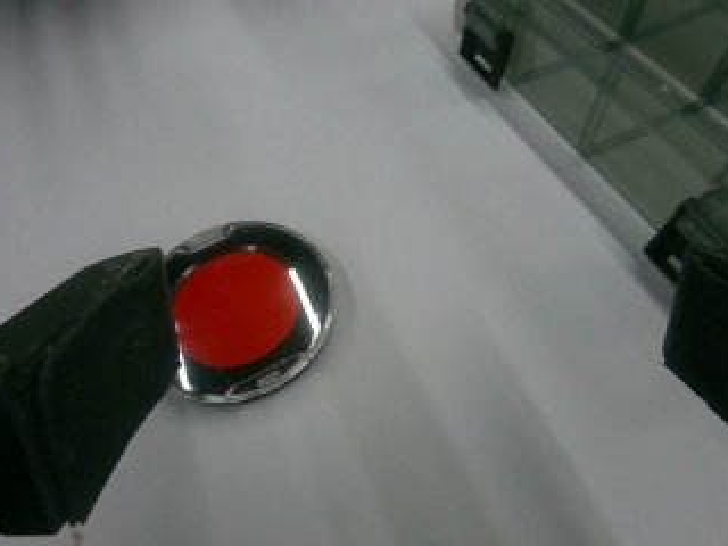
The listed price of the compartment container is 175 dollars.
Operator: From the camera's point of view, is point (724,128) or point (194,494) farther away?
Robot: Point (724,128)
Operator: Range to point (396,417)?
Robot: Approx. 13.9 cm
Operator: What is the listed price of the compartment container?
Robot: 175 dollars.
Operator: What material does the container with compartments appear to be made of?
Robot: It appears to be made of transparent plastic.
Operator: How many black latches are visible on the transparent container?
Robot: Two.
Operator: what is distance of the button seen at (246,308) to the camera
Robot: Approx. 15.4 cm
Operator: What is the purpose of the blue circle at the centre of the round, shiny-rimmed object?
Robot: The circle is red, not blue.
